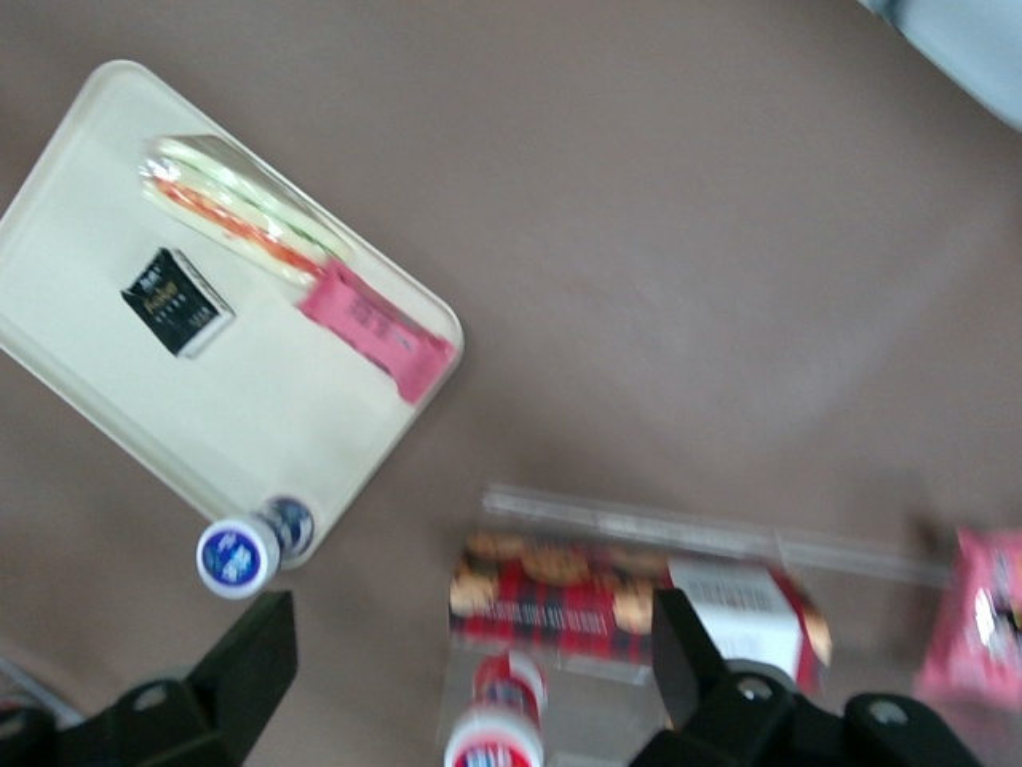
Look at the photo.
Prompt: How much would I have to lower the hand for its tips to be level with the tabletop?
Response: 0.338 metres

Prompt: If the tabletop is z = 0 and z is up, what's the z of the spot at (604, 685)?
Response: 0.025 metres

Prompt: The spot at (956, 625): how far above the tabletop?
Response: 0.059 metres

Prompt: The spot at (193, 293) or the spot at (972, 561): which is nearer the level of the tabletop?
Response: the spot at (193, 293)

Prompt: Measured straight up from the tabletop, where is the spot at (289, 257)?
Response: 0.021 metres

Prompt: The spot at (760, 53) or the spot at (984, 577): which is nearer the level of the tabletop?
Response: the spot at (760, 53)

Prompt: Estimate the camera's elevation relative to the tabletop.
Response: 0.487 metres

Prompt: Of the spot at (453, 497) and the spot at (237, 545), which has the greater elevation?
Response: the spot at (237, 545)

